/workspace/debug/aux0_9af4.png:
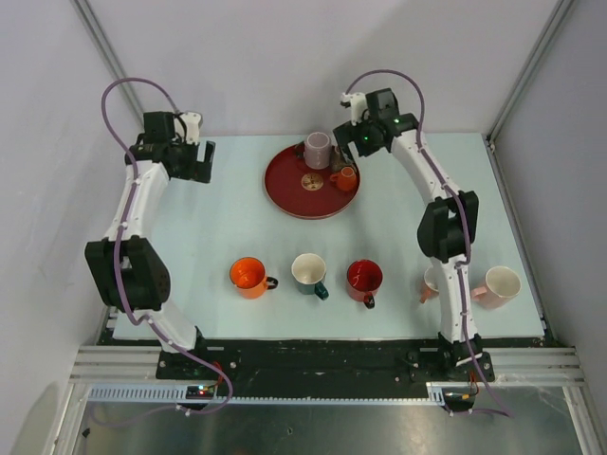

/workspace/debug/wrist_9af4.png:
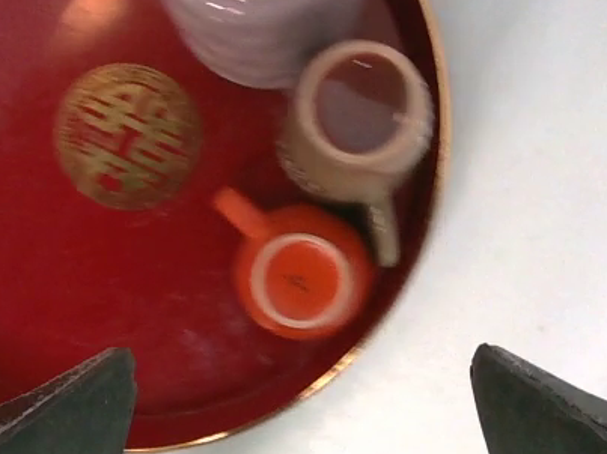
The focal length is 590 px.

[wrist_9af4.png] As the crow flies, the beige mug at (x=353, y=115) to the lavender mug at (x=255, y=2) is 5.0cm.
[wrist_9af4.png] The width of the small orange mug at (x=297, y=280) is 6.0cm.
